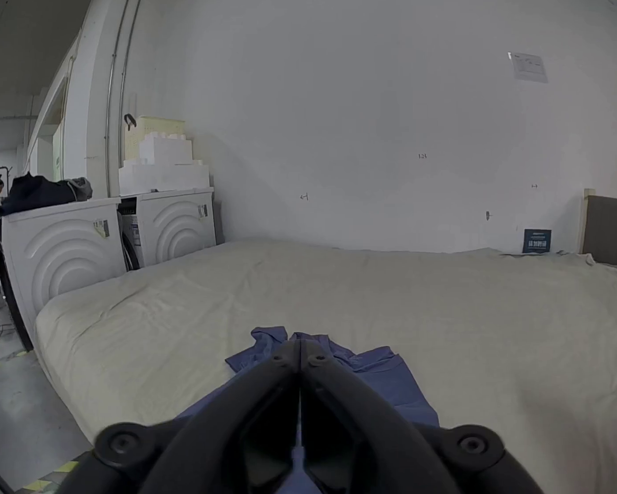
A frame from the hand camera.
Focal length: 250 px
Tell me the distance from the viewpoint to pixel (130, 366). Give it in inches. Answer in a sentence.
Relative to the camera, pixel (130, 366) sits at a depth of 14.8 inches.
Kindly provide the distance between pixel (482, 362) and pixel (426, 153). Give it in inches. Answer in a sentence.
The 3D distance between pixel (482, 362) and pixel (426, 153) comes to 39.6 inches.
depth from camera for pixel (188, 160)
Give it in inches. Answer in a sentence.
The camera is separated from pixel (188, 160) by 52.5 inches.
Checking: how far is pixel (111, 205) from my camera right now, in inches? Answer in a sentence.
The estimated depth of pixel (111, 205) from the camera is 33.9 inches.
